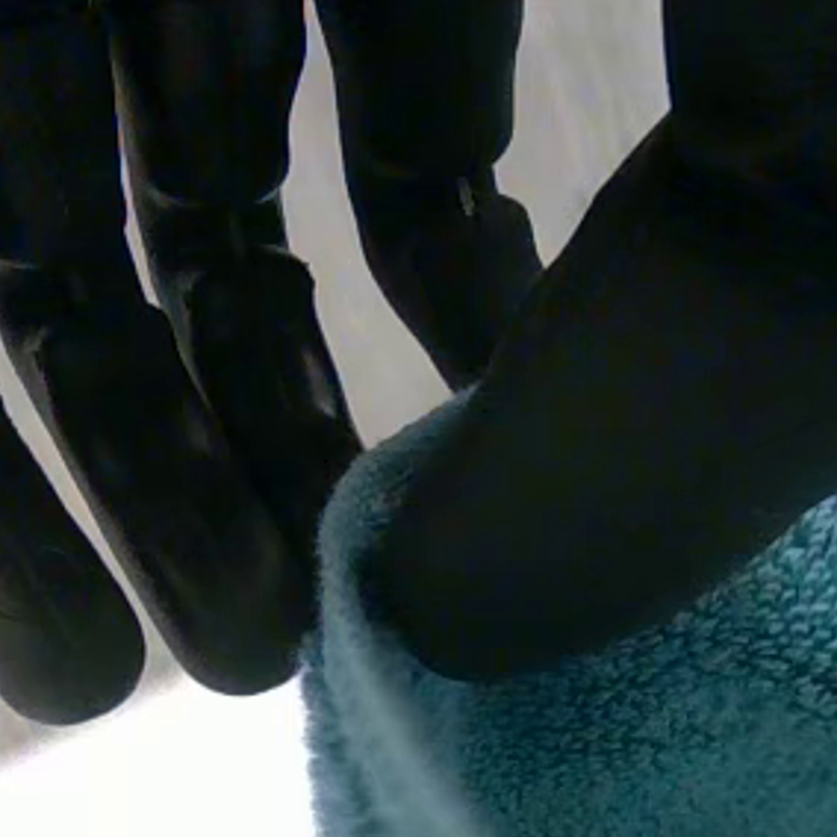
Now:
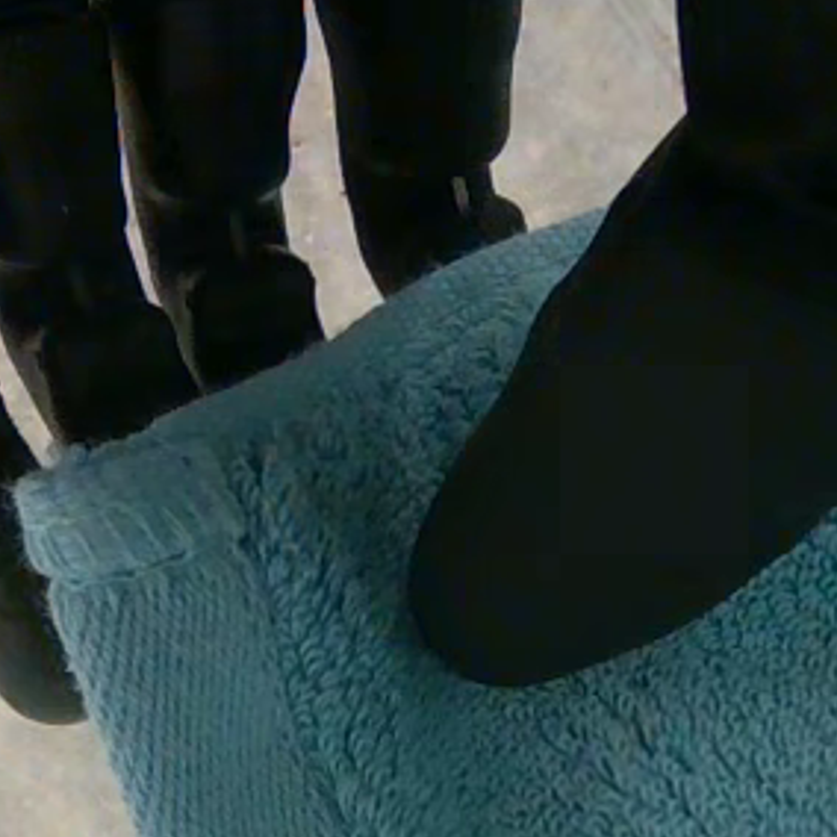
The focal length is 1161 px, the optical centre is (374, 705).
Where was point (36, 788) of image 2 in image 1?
out of view
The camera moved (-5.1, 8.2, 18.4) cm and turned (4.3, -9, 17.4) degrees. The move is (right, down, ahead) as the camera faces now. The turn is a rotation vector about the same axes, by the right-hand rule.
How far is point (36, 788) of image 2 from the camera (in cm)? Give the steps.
Match in image 1: out of view, so can't triangulate
Estimated depth ≈ 49.5 cm
